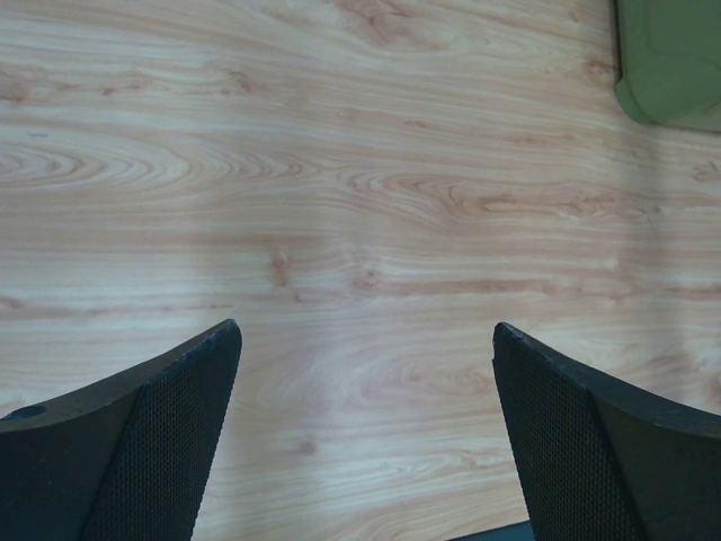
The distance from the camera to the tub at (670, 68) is 19.8 inches.
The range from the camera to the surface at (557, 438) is 3.9 inches.
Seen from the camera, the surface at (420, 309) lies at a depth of 18.2 inches.
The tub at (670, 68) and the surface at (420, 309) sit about 16.0 inches from each other.
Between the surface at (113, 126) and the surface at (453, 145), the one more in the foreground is the surface at (113, 126).
